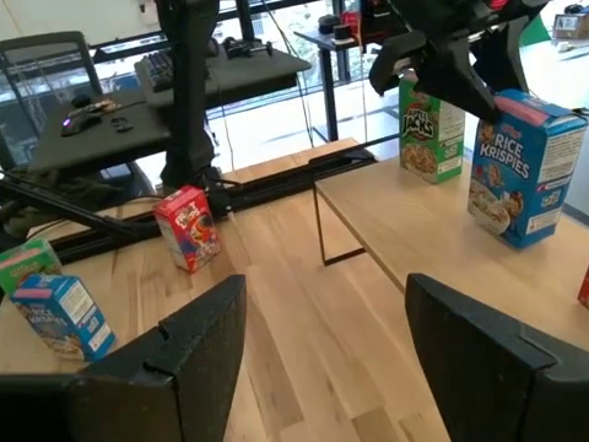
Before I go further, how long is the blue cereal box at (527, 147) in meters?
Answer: 0.126 m.
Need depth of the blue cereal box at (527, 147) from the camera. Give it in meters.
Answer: 0.323 m.
